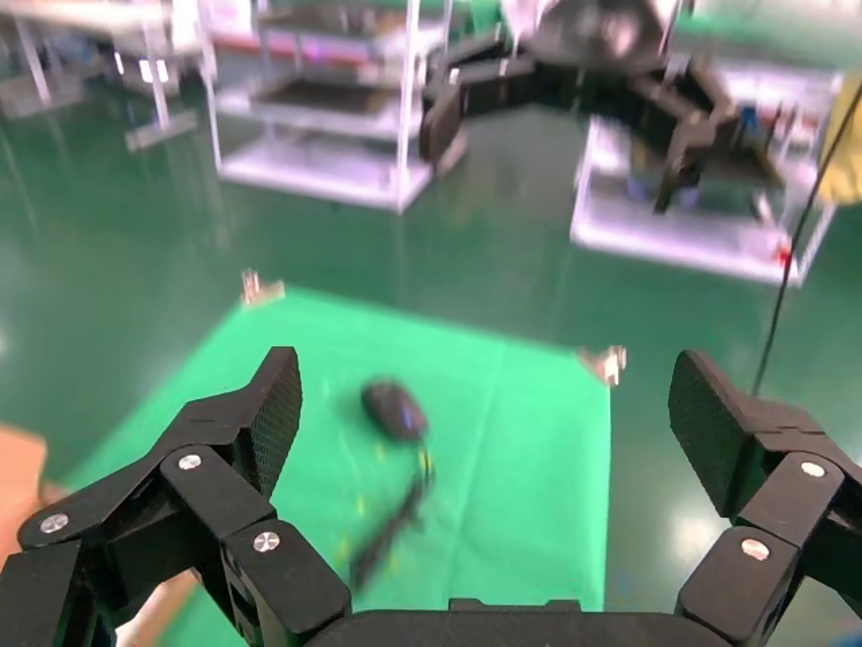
Sanity check: how long is the mouse really? In meters, please. A rough figure will do.
My estimate is 0.09 m.
The mouse: how wide? In meters, please. A rough figure will do.
Best guess: 0.05 m.
depth from camera for the mouse
In meters, please. A rough figure will do.
0.69 m or so.
